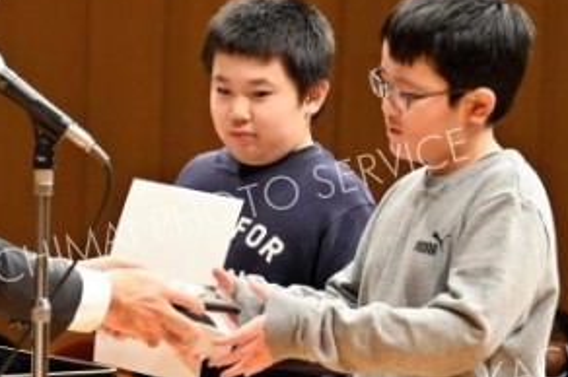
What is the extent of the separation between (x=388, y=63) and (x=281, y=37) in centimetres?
119

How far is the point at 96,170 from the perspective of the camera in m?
14.5

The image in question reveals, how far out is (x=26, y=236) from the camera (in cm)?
1432

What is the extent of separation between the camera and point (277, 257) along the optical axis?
20.1 ft

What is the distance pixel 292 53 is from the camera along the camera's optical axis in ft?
20.8

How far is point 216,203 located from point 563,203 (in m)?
12.1

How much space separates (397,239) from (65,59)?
939cm

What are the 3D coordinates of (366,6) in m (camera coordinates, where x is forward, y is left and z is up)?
(15.93, -0.39, 0.85)

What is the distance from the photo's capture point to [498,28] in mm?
5129

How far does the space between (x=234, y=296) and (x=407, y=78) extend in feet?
1.39

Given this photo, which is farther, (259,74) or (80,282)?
(259,74)

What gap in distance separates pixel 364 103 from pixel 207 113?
124 cm

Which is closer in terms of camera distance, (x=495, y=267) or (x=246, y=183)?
(x=495, y=267)

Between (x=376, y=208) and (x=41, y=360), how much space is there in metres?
1.29

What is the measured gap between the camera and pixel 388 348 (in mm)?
4684

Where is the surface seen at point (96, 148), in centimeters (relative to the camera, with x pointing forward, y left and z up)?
(427, 24, 5)

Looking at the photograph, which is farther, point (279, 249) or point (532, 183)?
point (279, 249)

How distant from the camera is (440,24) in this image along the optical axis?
5065 millimetres

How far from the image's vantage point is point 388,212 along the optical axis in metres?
5.35

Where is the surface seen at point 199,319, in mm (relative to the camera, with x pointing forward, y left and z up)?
(5001, 125, -194)

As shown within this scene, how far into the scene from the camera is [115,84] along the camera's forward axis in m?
14.7
